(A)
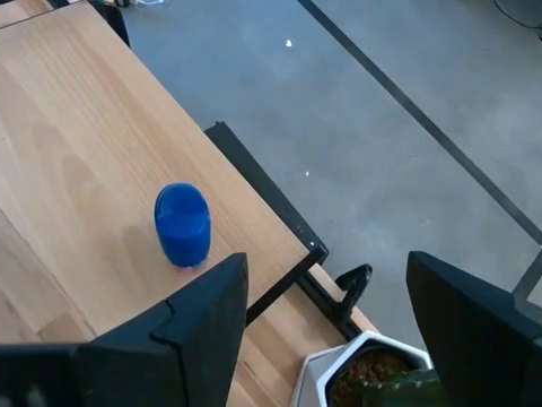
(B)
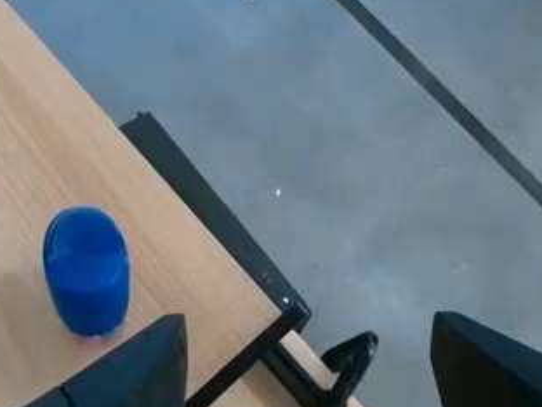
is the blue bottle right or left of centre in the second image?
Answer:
left
